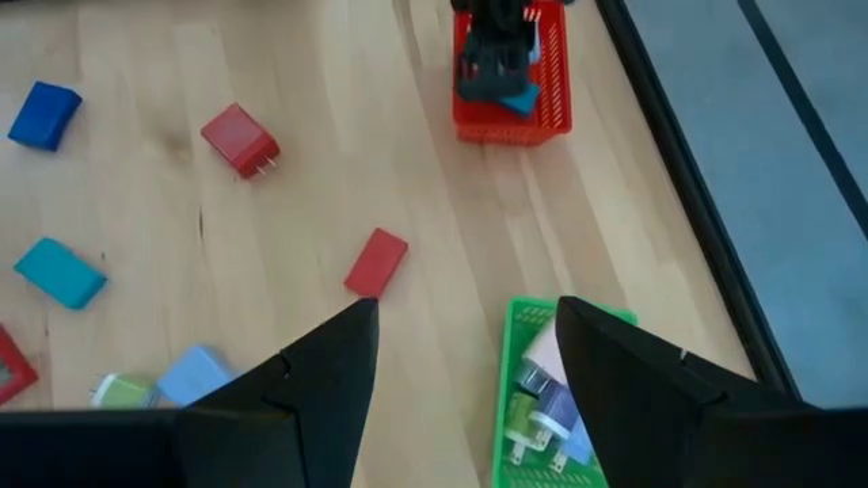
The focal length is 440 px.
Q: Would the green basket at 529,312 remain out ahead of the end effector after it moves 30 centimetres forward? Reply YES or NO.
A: NO
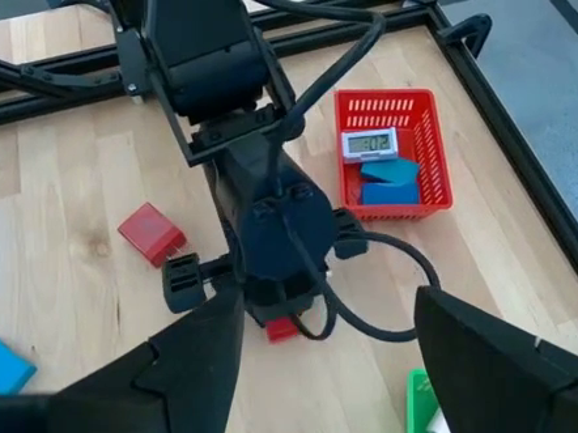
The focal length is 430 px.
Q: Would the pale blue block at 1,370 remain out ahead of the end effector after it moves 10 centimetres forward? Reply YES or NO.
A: YES
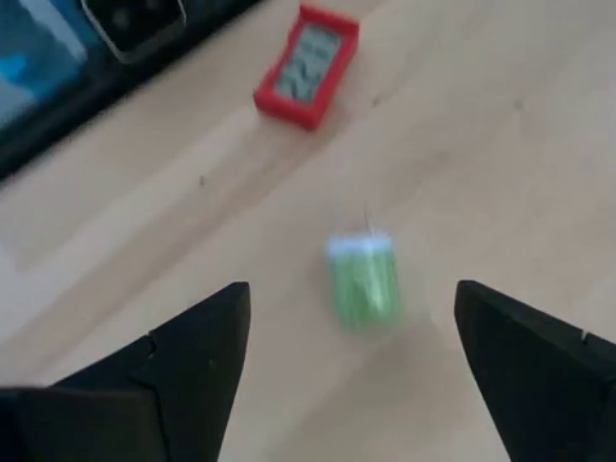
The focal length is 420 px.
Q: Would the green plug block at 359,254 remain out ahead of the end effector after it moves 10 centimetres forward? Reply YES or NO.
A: NO
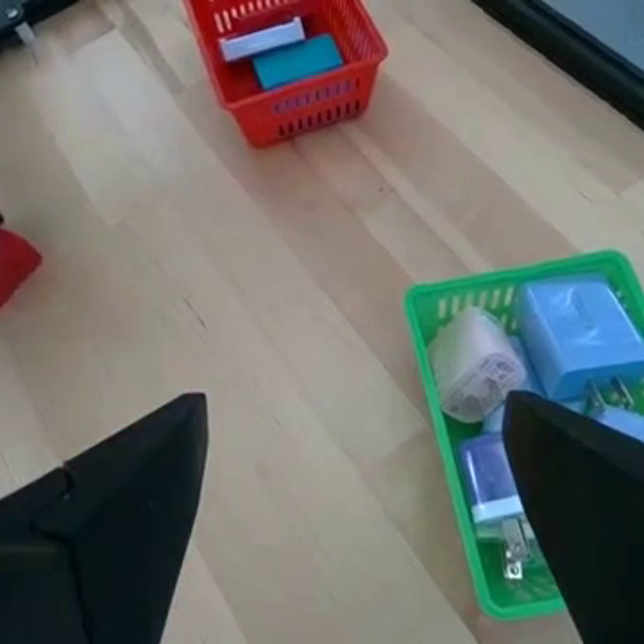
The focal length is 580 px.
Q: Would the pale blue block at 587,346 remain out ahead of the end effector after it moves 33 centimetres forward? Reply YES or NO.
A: NO
